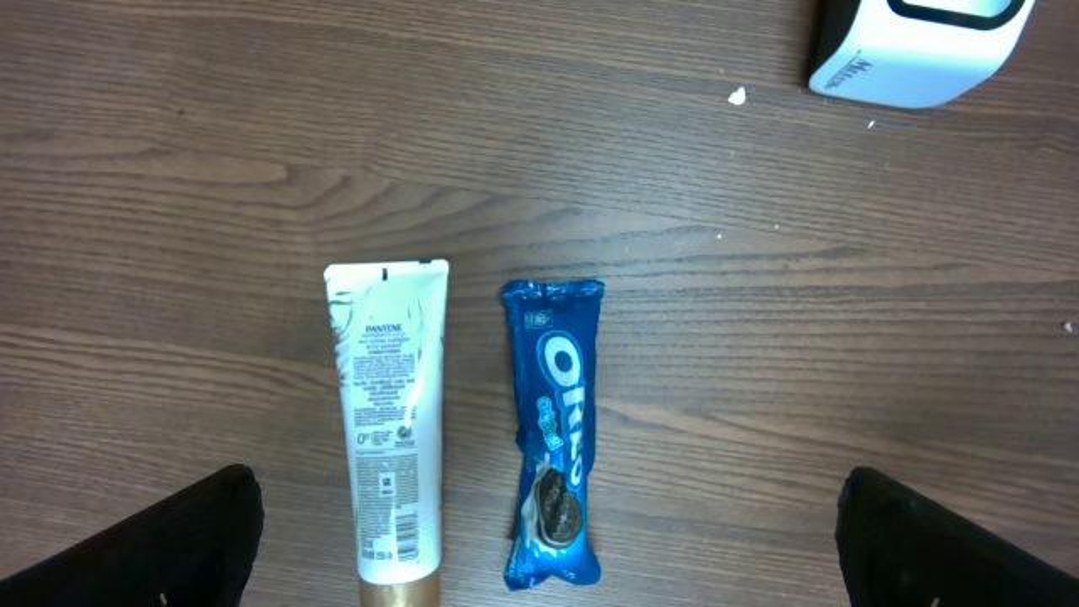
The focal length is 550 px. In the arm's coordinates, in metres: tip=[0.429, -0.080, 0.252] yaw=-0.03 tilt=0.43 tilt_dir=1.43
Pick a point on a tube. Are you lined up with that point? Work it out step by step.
Tube: at (388, 295)
Going straight down, the gripper lands at: (522, 349)
Gap right in the image ≈ -0.083 m
Gap up in the image ≈ 0.031 m
Image right, in the arm's axes = (cos(yaw), sin(yaw)) = (cos(-0.03), sin(-0.03)) = (1.000, -0.030)
Image up, in the arm's axes = (-sin(yaw), cos(yaw)) = (0.030, 1.000)
Move = gap right · image right + gap up · image up = -0.083 · (1.000, -0.030) + 0.031 · (0.030, 1.000) = (-0.082, 0.033) m
Target = tip + move = (0.429, -0.080) + (-0.082, 0.033) = (0.347, -0.047) m
Distance to move = √((-0.082)² + 0.033²) = 0.088 m
Lined up (within 0.02 m)? 0.088 ≥ 0.02, so no
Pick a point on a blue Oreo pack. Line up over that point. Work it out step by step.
Blue Oreo pack: at (552, 311)
Going straight down, the gripper lands at: (522, 349)
Gap right in the image ≈ 0.017 m
Gap up in the image ≈ 0.023 m
Image right, in the arm's axes = (cos(yaw), sin(yaw)) = (cos(-0.03), sin(-0.03)) = (1.000, -0.030)
Image up, in the arm's axes = (-sin(yaw), cos(yaw)) = (0.030, 1.000)
Move = gap right · image right + gap up · image up = 0.017 · (1.000, -0.030) + 0.023 · (0.030, 1.000) = (0.018, 0.022) m
Target = tip + move = (0.429, -0.080) + (0.018, 0.022) = (0.447, -0.058) m
Distance to move = √(0.018² + 0.022²) = 0.028 m
Already lined up (within 0.02 m)? 0.028 ≥ 0.02, so no
